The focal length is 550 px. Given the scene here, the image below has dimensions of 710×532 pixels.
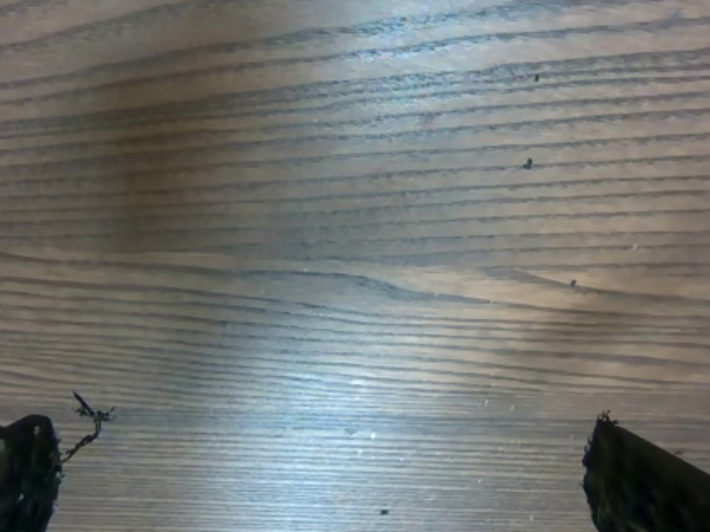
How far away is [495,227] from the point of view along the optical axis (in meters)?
0.22

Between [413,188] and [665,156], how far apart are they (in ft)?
0.33

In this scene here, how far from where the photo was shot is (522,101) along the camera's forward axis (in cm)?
20.3

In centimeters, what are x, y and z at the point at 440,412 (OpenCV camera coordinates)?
(3.9, 6.6, 25.0)

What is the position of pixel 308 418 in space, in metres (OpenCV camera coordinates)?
(-0.021, 0.068, 0.245)

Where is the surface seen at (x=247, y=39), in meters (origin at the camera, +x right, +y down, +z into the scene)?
(-0.037, -0.078, 0.186)

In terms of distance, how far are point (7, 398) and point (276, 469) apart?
12.2 centimetres

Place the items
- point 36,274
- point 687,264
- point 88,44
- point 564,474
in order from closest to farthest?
1. point 88,44
2. point 36,274
3. point 687,264
4. point 564,474

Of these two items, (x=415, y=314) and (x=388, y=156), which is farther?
(x=415, y=314)

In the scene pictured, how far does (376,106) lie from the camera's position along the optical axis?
198 mm

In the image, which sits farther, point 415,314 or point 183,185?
point 415,314

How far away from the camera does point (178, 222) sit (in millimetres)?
207

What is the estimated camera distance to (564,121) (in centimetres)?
20.7

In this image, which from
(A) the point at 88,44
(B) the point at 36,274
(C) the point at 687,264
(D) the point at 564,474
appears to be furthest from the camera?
(D) the point at 564,474

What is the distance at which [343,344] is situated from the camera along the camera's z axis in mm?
233

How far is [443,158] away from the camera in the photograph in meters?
0.21

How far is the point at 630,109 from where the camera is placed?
208 mm

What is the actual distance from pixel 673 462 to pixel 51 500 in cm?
10.0

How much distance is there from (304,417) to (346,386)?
2.4cm

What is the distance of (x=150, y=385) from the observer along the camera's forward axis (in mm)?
232

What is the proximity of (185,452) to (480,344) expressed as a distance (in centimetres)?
14.1

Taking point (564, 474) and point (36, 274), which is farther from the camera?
point (564, 474)

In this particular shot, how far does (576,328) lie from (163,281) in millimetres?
175
